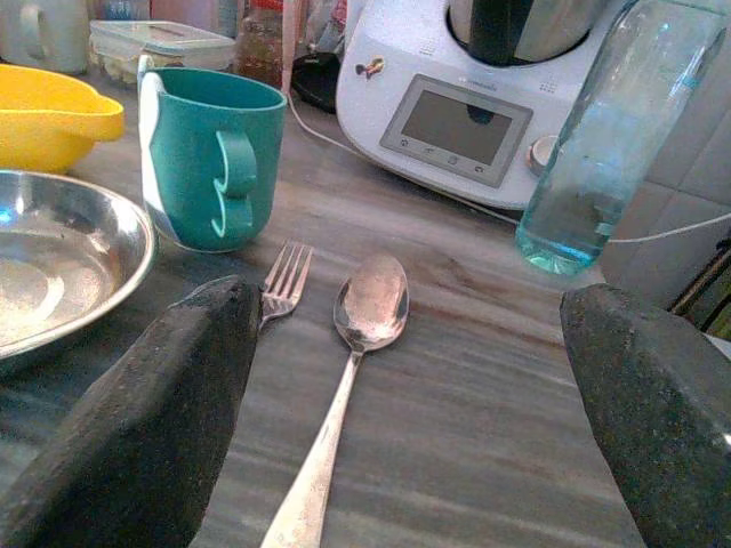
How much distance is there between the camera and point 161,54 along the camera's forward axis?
0.49m

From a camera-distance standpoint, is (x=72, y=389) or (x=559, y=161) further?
(x=559, y=161)

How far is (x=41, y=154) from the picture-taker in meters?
0.28

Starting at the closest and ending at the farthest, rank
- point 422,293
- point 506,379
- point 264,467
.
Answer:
point 264,467 → point 506,379 → point 422,293

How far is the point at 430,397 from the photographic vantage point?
0.741ft

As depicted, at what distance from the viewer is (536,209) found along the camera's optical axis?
0.37 meters

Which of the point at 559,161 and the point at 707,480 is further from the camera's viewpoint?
the point at 559,161

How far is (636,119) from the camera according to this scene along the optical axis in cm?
30.4

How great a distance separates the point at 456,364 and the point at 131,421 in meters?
0.21

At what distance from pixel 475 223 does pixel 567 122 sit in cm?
11.8

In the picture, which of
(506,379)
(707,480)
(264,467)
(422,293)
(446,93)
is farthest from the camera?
(446,93)

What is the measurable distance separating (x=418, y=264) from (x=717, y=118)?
0.58m

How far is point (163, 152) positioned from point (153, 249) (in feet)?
0.17

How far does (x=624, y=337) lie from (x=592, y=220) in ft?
0.99

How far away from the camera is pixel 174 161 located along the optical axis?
0.24 m

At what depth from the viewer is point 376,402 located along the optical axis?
215 mm

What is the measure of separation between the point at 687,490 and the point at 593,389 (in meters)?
0.03

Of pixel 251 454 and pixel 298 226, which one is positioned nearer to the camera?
pixel 251 454

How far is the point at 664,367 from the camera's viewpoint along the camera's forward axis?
0.221 ft

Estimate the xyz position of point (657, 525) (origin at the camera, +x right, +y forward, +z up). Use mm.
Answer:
(44, 69, -39)

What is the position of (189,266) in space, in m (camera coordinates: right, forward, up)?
(-0.102, 0.268, 0.001)

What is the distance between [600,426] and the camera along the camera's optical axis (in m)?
0.09

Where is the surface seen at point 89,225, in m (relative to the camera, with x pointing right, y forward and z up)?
(-0.152, 0.254, 0.023)
